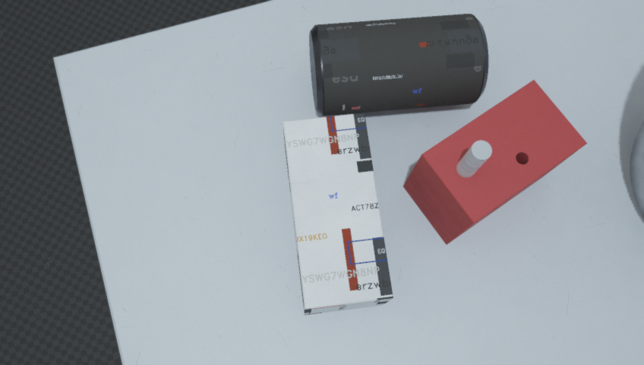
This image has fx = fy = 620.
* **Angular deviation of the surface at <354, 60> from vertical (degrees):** 73 deg
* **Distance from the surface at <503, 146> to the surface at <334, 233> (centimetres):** 12 cm
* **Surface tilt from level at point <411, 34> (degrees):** 11 deg
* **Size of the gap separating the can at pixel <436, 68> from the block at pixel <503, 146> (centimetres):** 2 cm
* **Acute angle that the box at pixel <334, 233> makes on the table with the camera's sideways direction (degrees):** 83 deg
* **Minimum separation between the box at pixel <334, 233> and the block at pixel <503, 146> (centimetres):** 3 cm
